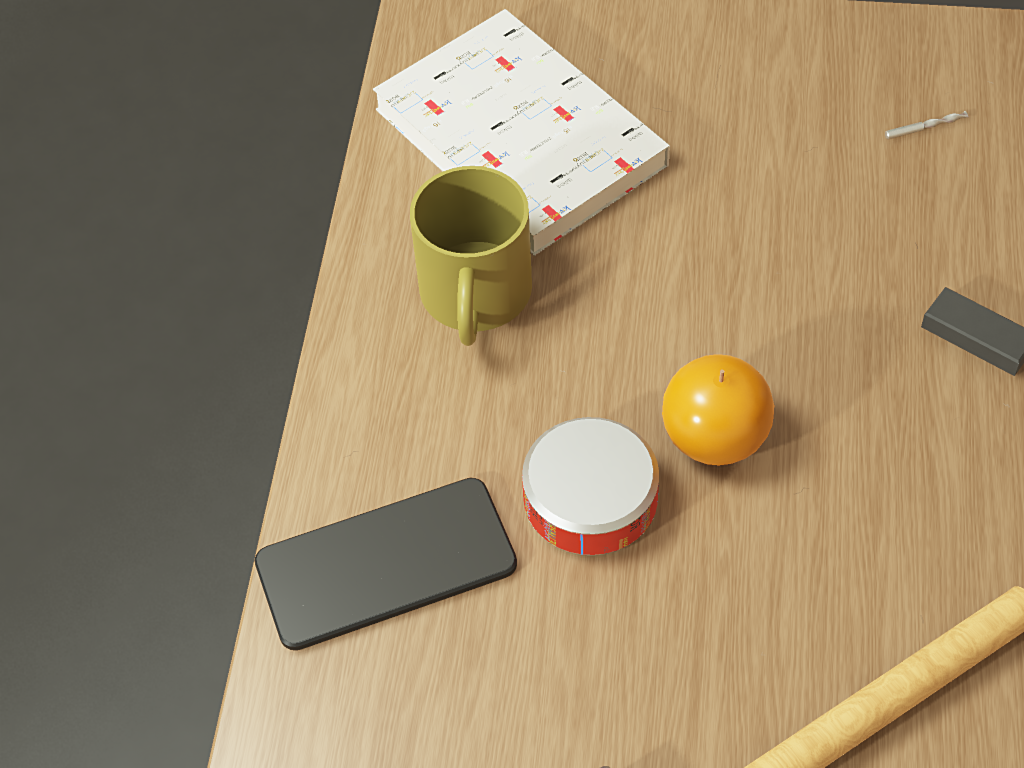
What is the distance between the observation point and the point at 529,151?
1.259 m

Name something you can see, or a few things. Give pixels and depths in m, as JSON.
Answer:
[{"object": "mug", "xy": [467, 227], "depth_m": 1.223}, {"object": "phone", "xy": [384, 563], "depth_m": 1.089}]

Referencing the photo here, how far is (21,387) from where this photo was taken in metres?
2.100

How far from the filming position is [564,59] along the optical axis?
1.309 metres

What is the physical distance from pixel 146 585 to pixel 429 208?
0.899 meters

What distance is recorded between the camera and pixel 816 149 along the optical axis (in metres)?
1.280

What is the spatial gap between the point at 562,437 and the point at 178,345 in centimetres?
111.3

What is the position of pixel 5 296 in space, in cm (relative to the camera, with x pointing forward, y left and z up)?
(217.9, 62.6, 10.8)

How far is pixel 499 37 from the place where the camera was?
1.324 meters

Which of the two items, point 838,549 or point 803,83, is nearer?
point 838,549

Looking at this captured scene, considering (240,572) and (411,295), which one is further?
(240,572)

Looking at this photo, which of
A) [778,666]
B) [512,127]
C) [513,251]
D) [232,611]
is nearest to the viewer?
[778,666]

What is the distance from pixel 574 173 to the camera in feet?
4.086

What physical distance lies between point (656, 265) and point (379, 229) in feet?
0.651

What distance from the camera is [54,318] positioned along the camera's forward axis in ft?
7.076

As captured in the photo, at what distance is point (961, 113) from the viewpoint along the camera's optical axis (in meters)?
1.290

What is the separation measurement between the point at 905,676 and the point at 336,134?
1.462 m

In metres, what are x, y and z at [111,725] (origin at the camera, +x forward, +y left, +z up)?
(1.849, 0.420, -0.358)
